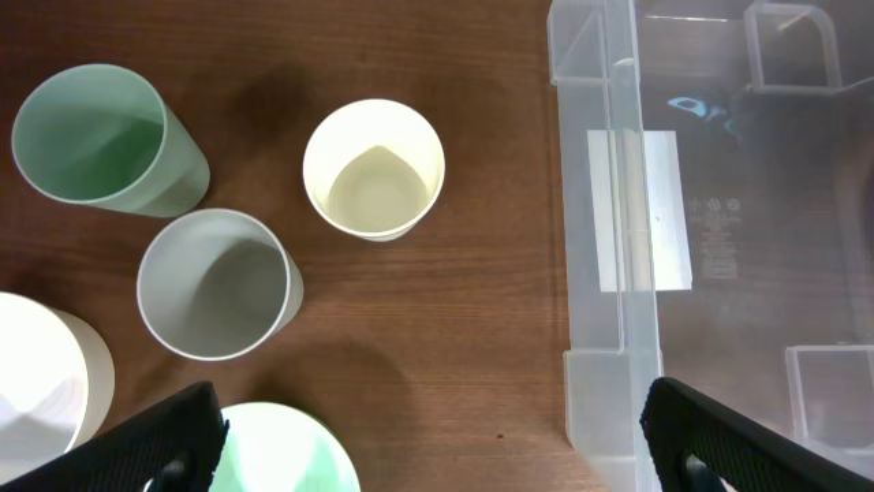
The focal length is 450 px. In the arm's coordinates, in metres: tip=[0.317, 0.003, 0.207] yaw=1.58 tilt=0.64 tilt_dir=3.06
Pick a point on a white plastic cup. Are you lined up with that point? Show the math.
White plastic cup: at (374, 163)
Spot straight below the gripper: (414, 350)
Gap right in the image: about -0.030 m
Gap up in the image: about 0.129 m
Image right, in the arm's axes = (cos(yaw), sin(yaw)) = (cos(1.58), sin(1.58)) = (-0.009, 1.000)
Image up, in the arm's axes = (-sin(yaw), cos(yaw)) = (-1.000, -0.009)
Move = gap right * image right + gap up * image up = -0.030 * (-0.009, 1.000) + 0.129 * (-1.000, -0.009) = (-0.129, -0.031) m
Target = tip + move = (0.317, 0.003) + (-0.129, -0.031) = (0.188, -0.028) m
Length of the move = sqrt((-0.129)^2 + (-0.031)^2) = 0.133 m
Lined up (within 0.02 m)? 0.133 >= 0.02, so no
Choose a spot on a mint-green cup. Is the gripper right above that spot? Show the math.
Mint-green cup: at (107, 155)
Spot straight below the gripper: (414, 350)
Gap right in the image: about -0.202 m
Gap up in the image: about 0.124 m
Image right, in the arm's axes = (cos(yaw), sin(yaw)) = (cos(1.58), sin(1.58)) = (-0.009, 1.000)
Image up, in the arm's axes = (-sin(yaw), cos(yaw)) = (-1.000, -0.009)
Move = gap right * image right + gap up * image up = -0.202 * (-0.009, 1.000) + 0.124 * (-1.000, -0.009) = (-0.122, -0.203) m
Target = tip + move = (0.317, 0.003) + (-0.122, -0.203) = (0.195, -0.200) m
Length of the move = sqrt((-0.122)^2 + (-0.203)^2) = 0.237 m
Lined up (within 0.02 m)? 0.237 >= 0.02, so no
